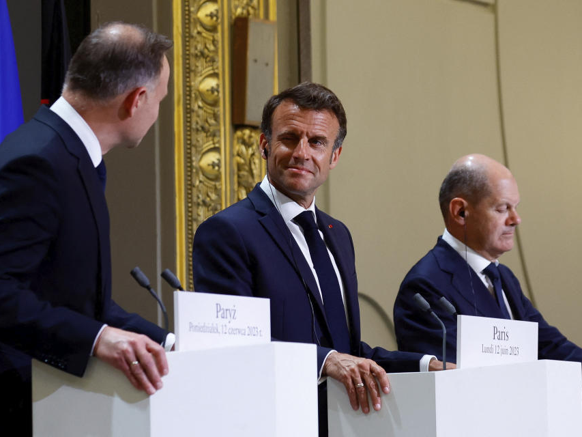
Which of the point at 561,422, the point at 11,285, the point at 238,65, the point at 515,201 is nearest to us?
the point at 11,285

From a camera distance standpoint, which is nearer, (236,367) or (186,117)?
(236,367)

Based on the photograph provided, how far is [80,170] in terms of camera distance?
3846mm

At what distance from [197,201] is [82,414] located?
482cm

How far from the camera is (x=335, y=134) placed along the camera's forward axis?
6.05m

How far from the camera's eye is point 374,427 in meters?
4.57

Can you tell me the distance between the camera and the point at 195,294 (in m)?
3.75

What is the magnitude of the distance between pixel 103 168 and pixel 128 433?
35.4 inches

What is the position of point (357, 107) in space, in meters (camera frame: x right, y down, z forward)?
(0.34, -0.56, 9.53)

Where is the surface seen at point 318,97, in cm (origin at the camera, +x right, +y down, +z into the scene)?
(9, -38, 597)

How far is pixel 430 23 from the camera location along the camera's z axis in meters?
10.3

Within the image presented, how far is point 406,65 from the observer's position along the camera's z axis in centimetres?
1000

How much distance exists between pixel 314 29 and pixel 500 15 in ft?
6.51

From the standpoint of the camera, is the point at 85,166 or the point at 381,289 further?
the point at 381,289

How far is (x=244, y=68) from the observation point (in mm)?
8639

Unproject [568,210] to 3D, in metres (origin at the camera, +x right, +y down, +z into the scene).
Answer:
(1.67, -0.05, 11.31)

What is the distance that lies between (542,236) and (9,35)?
4731mm

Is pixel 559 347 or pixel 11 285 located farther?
pixel 559 347

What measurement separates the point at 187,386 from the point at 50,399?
0.29 m

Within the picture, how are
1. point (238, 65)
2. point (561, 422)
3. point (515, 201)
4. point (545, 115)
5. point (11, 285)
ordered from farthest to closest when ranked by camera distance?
point (545, 115) → point (238, 65) → point (515, 201) → point (561, 422) → point (11, 285)

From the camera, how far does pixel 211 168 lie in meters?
8.48

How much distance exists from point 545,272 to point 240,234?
5.90 metres

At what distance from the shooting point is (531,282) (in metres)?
10.8
